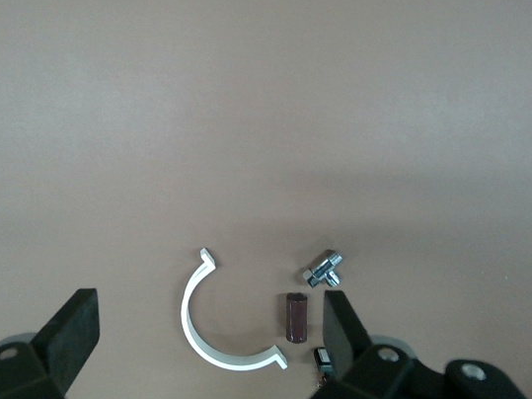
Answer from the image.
> what's the forward distance to the white curved clip from the fingertips along the tool axis
Options: 0.486 m | 0.345 m | 0.246 m
0.345 m
> Distance the end effector must still advance to draw even with the brown cylinder?
Options: 1.282 m | 0.662 m | 2.483 m | 0.342 m
0.342 m
> How much lateral travel brings the tool tip in line with the brown cylinder?
Options: left 0.093 m | right 0.093 m
right 0.093 m
> The white curved clip sideways from the fingers: how far? In meters, please.
Right 0.007 m.
